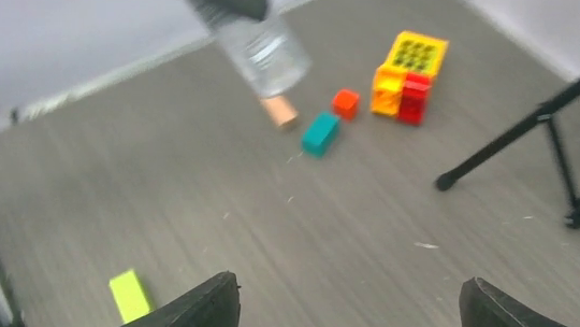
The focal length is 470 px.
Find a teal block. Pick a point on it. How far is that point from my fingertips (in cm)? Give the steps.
Where the fingertips would meet: at (347, 287), depth: about 14.9 cm
Teal block: at (320, 136), depth: about 53.9 cm
Forward = object depth - fingertip depth = 53.9 - 14.9 = 39.0 cm
Right of the fingertips: about -4.0 cm
Down from the fingertips: about -12.7 cm
Total distance = sqrt(forward^2 + right^2 + down^2) = sqrt(39.0^2 + (-4.0)^2 + (-12.7)^2) = 41.2 cm
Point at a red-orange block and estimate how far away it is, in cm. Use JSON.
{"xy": [345, 101], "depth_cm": 56.8}
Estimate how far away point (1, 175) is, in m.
0.529
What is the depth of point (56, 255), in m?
0.481
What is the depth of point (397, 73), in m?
0.545
